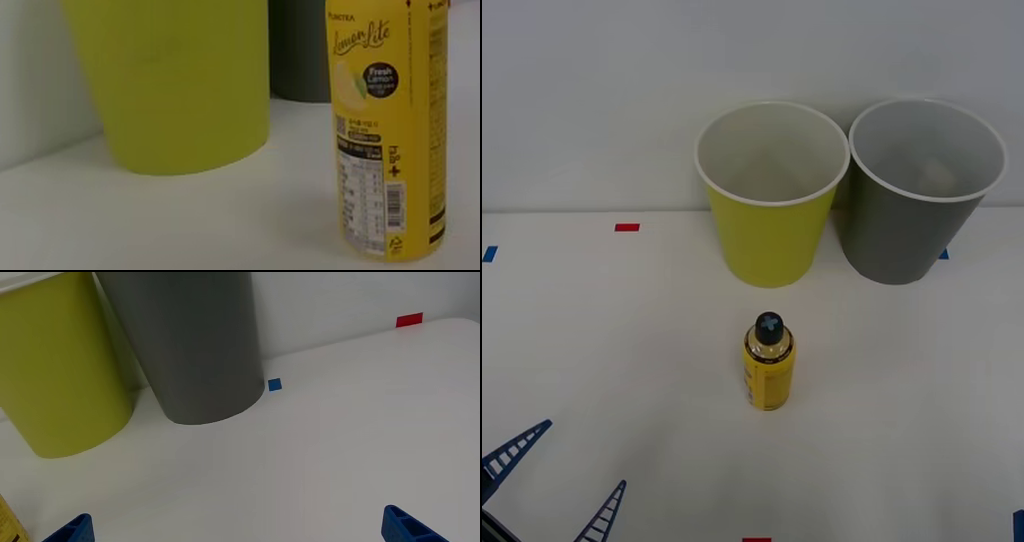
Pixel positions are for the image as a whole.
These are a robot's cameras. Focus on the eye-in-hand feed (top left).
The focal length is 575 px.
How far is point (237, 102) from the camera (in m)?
0.495
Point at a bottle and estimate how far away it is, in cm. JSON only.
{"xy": [387, 93], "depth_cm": 30.1}
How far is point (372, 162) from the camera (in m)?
0.320
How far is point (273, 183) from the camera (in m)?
0.466
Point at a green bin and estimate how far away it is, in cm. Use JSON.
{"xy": [168, 29], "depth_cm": 44.8}
